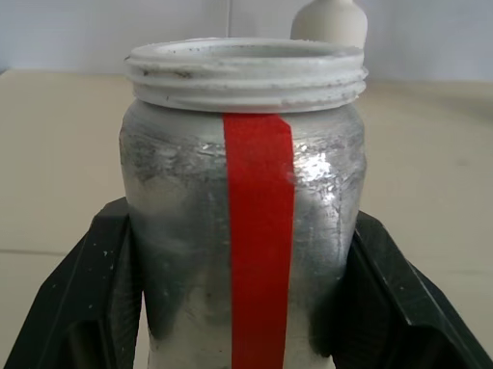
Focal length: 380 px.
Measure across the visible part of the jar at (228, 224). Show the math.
Real size: about 4.1 cm
Endpoints: (131, 224), (354, 224)
Apparent size = 354 - 131 = 223 px
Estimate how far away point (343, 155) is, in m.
0.062
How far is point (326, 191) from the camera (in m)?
0.061
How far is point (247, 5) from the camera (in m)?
0.571
